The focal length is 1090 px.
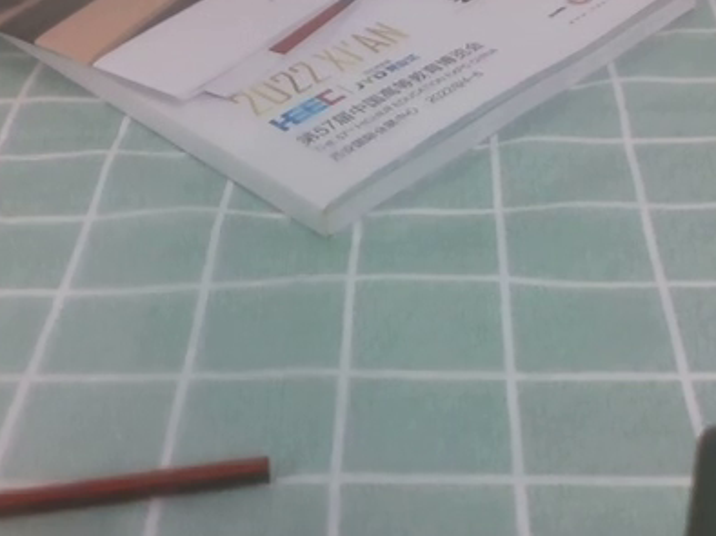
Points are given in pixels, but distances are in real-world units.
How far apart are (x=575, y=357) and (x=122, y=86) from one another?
0.727ft

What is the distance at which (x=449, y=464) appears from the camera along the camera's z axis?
29.3 cm

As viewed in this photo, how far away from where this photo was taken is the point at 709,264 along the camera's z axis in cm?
34.9

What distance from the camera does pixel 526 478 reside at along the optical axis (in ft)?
0.941

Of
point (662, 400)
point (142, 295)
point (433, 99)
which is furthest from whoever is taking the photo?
point (433, 99)

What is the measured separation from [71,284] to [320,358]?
0.313ft

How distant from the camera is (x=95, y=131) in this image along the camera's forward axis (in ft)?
1.448

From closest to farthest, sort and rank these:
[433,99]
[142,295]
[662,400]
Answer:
[662,400] → [142,295] → [433,99]

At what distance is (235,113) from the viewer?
1.370ft

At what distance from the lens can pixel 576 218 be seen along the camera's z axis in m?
0.372

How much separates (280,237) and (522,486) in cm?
13.3

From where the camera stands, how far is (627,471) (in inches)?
11.29

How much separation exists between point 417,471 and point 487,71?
0.629ft

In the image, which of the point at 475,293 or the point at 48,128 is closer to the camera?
the point at 475,293

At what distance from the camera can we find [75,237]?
1.269 ft

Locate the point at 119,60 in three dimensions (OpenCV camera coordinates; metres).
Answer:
(-0.097, -0.084, 0.448)

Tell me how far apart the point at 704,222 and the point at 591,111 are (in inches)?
3.05

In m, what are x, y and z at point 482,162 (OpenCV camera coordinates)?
(0.045, -0.038, 0.403)

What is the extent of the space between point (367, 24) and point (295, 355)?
188mm

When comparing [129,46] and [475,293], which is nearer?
[475,293]

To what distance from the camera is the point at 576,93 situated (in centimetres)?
43.4

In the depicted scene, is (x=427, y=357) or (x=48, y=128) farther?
(x=48, y=128)

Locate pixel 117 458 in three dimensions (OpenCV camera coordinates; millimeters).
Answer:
(-67, 53, 303)
